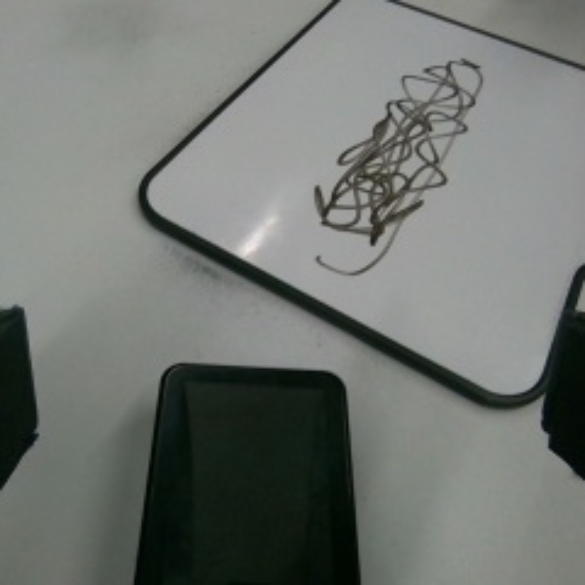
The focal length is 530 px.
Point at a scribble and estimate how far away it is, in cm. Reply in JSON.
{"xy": [393, 162], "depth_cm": 22.4}
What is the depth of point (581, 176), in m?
0.225
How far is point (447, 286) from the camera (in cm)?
19.0
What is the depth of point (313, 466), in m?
0.130
